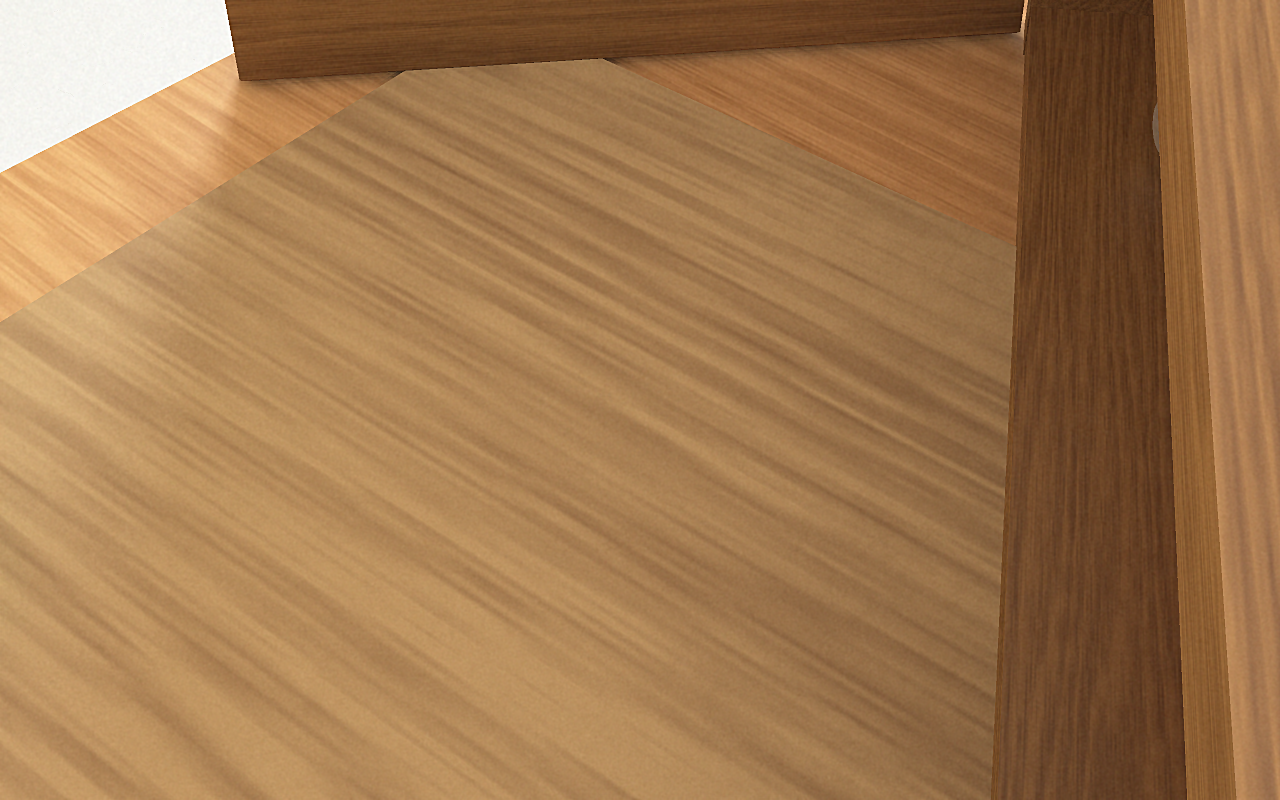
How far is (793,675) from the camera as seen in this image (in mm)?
415

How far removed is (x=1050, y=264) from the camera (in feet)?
1.614

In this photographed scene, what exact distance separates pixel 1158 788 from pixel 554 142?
27.1cm

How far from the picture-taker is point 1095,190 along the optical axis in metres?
0.515

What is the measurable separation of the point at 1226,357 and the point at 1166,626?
0.242m

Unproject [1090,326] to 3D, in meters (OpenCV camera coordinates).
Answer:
(0.112, -0.018, 0.474)

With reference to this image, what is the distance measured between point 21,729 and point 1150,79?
0.355 m

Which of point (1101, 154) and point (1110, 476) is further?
point (1101, 154)

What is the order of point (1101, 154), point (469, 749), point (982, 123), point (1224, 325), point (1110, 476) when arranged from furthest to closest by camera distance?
point (982, 123) → point (1101, 154) → point (1110, 476) → point (469, 749) → point (1224, 325)

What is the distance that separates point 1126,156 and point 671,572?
0.616 feet

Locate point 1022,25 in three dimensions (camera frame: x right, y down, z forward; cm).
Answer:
(12.1, -11.9, 60.6)

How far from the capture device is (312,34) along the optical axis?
1.888ft

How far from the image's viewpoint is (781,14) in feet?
1.922

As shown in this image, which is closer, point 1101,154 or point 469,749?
point 469,749

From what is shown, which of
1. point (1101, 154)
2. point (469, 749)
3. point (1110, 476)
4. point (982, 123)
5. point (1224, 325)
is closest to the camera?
point (1224, 325)

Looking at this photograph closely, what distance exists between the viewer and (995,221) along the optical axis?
0.533 m

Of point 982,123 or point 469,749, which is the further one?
point 982,123

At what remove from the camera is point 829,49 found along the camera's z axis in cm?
59.8

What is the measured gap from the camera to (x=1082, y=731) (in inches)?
15.14

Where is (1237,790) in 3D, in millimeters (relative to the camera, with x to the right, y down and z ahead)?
(44, 29, 140)

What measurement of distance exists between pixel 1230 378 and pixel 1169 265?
0.037 metres

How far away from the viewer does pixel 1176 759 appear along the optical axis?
37.9cm
